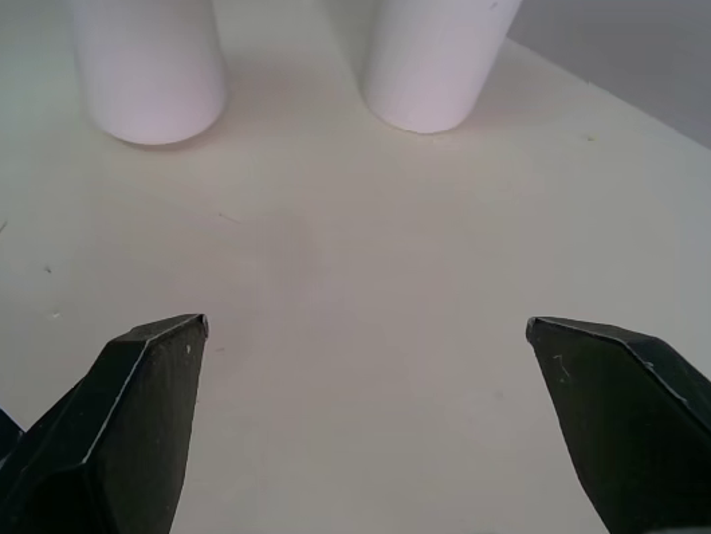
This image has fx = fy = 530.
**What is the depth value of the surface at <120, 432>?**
About 0.062 meters.

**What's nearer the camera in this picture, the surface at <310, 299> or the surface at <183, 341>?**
The surface at <183, 341> is closest.

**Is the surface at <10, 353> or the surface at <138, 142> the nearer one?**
The surface at <10, 353>, I think.

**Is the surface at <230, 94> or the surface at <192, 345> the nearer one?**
Should be the surface at <192, 345>.

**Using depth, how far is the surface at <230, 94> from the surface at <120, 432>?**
About 0.304 meters.

